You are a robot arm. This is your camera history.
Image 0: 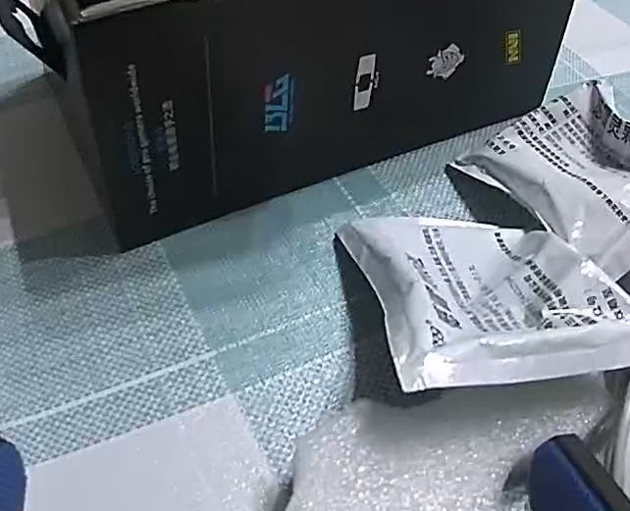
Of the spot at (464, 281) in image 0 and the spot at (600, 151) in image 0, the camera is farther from the spot at (600, 151) in image 0.
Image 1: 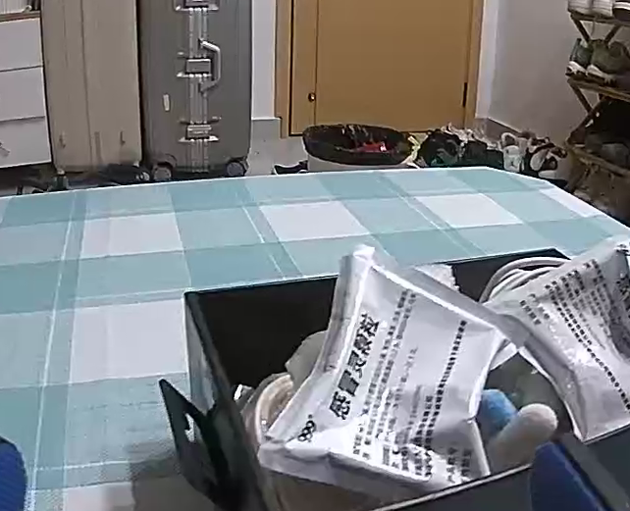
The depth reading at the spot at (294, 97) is two hundred forty-three centimetres.
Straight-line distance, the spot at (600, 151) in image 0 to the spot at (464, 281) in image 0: seven centimetres.
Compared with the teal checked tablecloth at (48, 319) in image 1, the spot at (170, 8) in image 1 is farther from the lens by one hundred thirty-four centimetres.
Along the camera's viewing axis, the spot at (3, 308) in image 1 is thirty-four centimetres out.
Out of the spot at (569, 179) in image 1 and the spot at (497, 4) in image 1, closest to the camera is the spot at (569, 179) in image 1.
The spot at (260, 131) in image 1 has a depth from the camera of two hundred forty-four centimetres.
